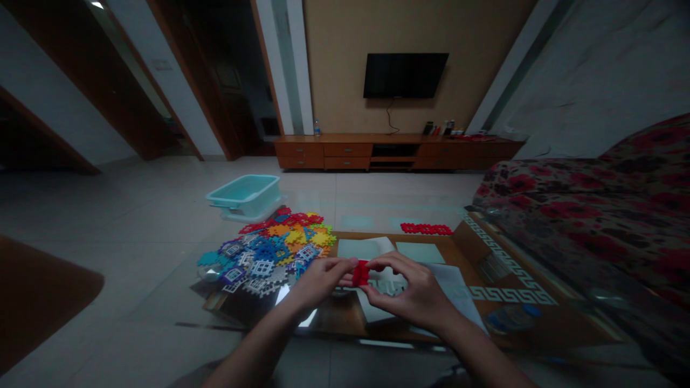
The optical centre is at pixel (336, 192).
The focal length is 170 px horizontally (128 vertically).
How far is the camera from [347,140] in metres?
1.89

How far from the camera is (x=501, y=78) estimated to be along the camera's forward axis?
153.8 cm

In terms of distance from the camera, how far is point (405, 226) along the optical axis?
591 millimetres

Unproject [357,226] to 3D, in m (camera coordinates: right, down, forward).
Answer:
(0.151, 0.318, 1.192)

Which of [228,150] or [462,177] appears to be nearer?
[462,177]

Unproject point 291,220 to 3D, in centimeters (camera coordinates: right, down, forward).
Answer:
(-16.4, 13.3, 61.7)

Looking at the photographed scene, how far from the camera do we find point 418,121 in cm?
193.1

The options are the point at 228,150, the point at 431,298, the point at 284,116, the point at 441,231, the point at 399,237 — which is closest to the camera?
the point at 431,298

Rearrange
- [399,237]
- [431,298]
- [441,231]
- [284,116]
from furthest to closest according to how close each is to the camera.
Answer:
[284,116] → [399,237] → [441,231] → [431,298]

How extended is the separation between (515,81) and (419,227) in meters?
2.25

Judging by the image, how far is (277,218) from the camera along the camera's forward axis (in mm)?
639

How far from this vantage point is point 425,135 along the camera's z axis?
205.5 centimetres

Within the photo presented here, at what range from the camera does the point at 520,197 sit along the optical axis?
2.987 feet

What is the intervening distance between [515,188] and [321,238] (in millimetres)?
1143

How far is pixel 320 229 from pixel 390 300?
1.183ft

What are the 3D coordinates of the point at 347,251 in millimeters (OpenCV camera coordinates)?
(42, 287, 620)

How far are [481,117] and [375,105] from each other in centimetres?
114.2

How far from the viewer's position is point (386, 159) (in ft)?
6.04

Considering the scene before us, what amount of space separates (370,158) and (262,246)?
5.377 feet

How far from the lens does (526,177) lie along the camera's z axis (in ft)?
2.92

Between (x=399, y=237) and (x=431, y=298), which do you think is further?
(x=399, y=237)

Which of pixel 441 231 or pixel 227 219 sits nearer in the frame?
pixel 441 231

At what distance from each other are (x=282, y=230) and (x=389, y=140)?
1.86 m
